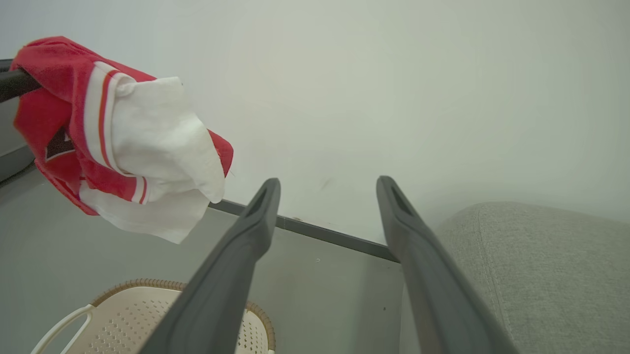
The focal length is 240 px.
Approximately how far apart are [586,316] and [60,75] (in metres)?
0.41

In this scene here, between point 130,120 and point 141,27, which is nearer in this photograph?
point 130,120

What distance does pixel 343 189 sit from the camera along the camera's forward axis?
0.51 metres

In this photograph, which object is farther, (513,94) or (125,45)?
(125,45)

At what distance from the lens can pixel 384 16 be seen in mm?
319

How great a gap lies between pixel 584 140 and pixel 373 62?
0.31m

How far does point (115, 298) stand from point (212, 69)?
41.5 centimetres

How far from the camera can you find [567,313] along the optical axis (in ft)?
0.58

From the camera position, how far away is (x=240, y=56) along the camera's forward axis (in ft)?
1.38

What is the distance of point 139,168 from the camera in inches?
7.86

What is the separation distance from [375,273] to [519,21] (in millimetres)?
521

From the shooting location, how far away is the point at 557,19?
0.851 feet

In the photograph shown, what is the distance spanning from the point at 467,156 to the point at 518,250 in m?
0.19

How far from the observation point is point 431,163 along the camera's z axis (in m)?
0.41

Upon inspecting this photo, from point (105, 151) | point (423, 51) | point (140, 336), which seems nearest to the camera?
point (105, 151)

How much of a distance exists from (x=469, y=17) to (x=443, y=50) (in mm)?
43

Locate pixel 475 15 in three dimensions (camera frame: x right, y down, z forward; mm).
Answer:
(191, -194, 286)

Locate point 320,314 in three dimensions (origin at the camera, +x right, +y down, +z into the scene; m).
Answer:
(0.010, 0.282, 0.499)

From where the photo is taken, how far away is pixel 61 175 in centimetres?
18.8

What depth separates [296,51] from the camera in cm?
38.5

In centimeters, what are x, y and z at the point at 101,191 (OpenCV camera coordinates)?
(-18.3, 1.3, 20.4)

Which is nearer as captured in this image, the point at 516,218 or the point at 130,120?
the point at 130,120

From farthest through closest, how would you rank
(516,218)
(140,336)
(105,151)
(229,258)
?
(140,336), (516,218), (105,151), (229,258)
